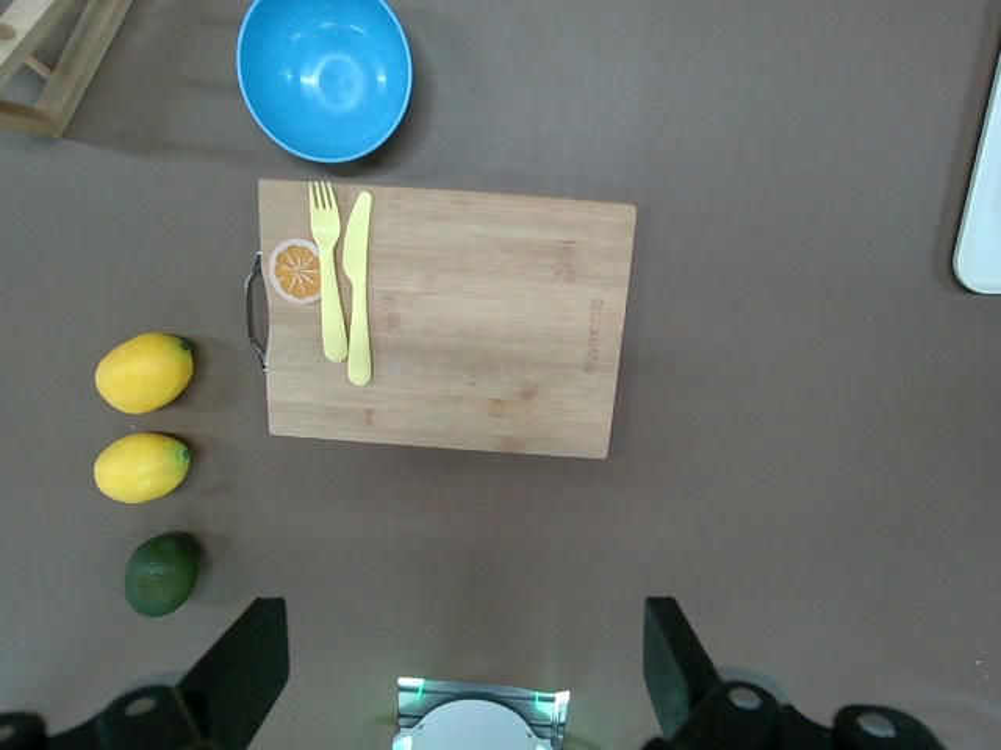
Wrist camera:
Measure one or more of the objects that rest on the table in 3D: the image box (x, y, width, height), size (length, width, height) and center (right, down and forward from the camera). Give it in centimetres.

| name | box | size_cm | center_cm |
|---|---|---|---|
| yellow lemon | [95, 333, 99, 81] | [7.4, 6.2, 5.9] | [-31.0, -0.6, 54.7] |
| yellow lemon | [94, 433, 97, 70] | [7.4, 5.8, 6.0] | [-32.8, 8.1, 57.0] |
| green lime | [125, 531, 75, 86] | [7.0, 5.7, 5.9] | [-32.9, 19.2, 60.1] |

